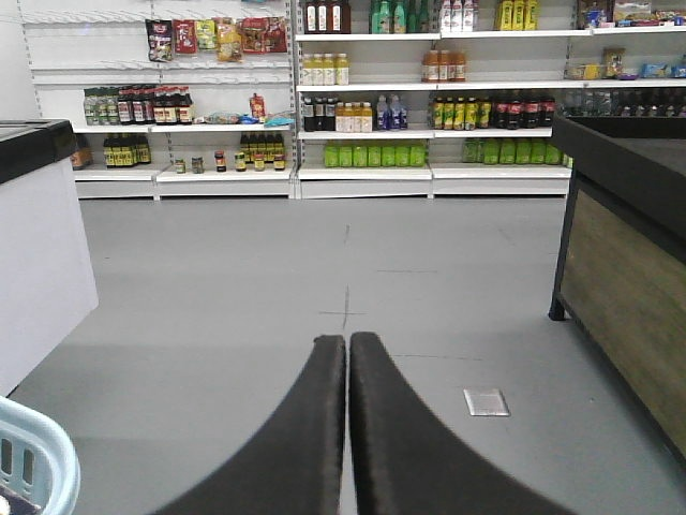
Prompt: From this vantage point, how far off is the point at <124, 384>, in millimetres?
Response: 1693 millimetres

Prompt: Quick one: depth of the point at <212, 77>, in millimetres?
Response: 3656 millimetres

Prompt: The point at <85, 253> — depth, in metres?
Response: 1.418 metres

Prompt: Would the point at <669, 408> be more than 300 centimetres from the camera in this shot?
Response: no

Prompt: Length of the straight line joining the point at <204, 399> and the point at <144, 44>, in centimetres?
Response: 285.1 centimetres

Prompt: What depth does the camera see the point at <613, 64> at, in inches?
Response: 135.4 inches

